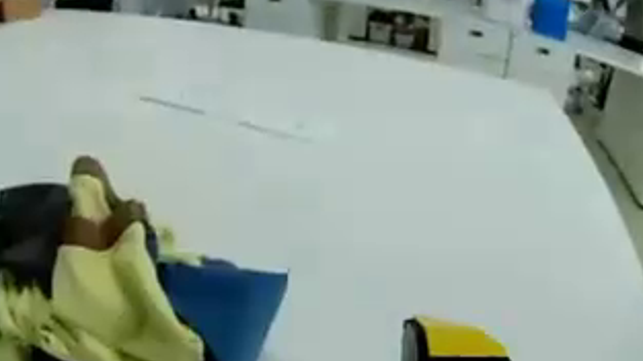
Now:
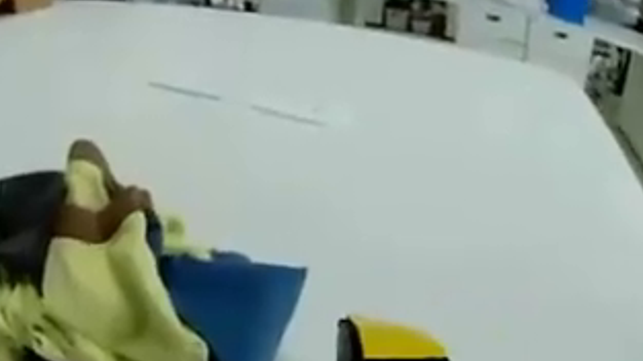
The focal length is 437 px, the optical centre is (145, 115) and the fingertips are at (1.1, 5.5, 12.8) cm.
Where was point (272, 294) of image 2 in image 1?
[257, 296]
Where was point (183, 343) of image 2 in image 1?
[181, 339]
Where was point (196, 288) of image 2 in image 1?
[190, 291]
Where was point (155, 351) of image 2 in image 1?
[155, 347]
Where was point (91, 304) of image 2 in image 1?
[96, 306]
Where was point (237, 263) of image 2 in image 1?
[225, 269]
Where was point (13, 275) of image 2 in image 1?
[20, 280]
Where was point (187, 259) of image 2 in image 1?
[180, 266]
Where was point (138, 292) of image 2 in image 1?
[139, 294]
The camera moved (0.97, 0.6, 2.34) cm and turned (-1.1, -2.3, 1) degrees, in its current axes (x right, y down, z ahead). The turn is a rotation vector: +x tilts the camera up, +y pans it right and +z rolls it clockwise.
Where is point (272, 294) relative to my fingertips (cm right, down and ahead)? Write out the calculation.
In image 1: (257, 296)
Lens distortion: too large to triangulate
Depth by eye ≈ 18.8 cm
Right of the camera ≈ 6.0 cm
Down from the camera ≈ 8.4 cm
Offset = (right, down, depth) − fingertips = (6.0, 8.4, 18.8) − (1.1, 5.5, 12.8) = (4.9, 2.9, 6.0) cm
Is that point where the fingertips would close? no
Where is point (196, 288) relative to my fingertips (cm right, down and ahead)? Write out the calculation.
In image 1: (190, 291)
Lens distortion: too large to triangulate
Depth by eye ≈ 19.5 cm
Right of the camera ≈ 2.4 cm
Down from the camera ≈ 8.2 cm
Offset = (right, down, depth) − fingertips = (2.4, 8.2, 19.5) − (1.1, 5.5, 12.8) = (1.3, 2.7, 6.7) cm
Is that point where the fingertips would close? no
